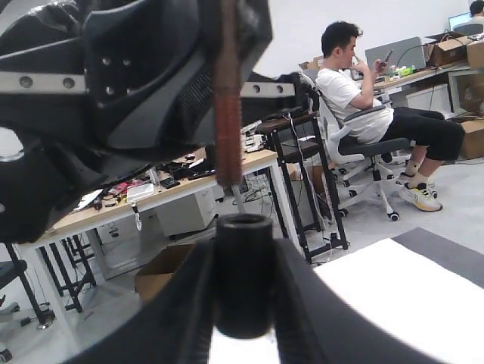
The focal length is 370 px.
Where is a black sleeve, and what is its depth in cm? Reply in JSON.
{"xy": [242, 291], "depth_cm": 10.5}
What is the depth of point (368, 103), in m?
2.192
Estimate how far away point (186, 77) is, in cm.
13.0
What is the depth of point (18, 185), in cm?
24.0
